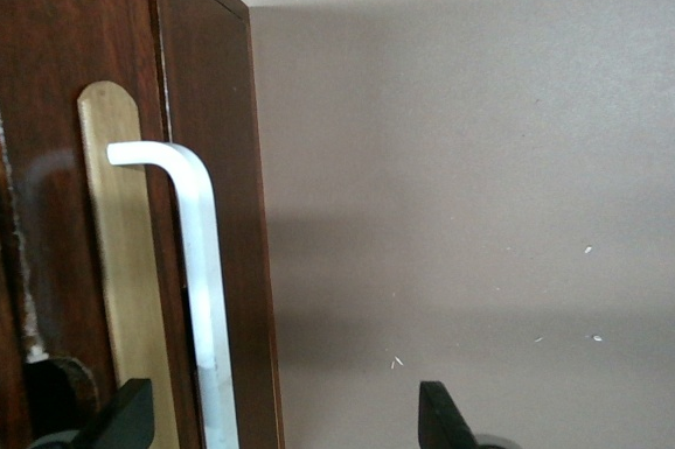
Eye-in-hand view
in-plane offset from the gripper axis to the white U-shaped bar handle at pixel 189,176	left: 3.0 centimeters / up: 8.2 centimeters
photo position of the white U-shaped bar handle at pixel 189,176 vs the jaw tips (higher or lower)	higher
